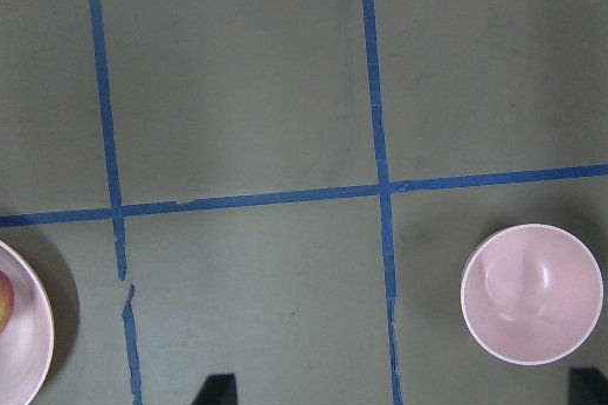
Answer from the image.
- end effector advance needed to reach the small pink bowl seen at (x=532, y=288): 34.0cm
- TCP lateral offset to the small pink bowl seen at (x=532, y=288): right: 14.6cm
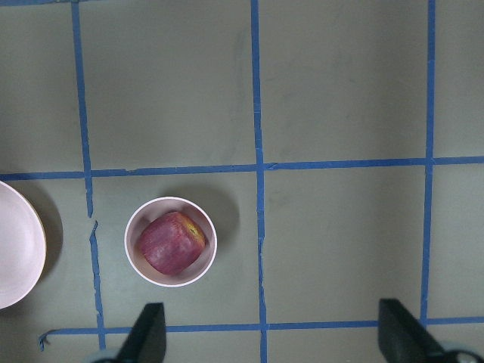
- end effector advance needed to reach the apple: 29.2cm
- TCP lateral offset to the apple: left: 10.8cm
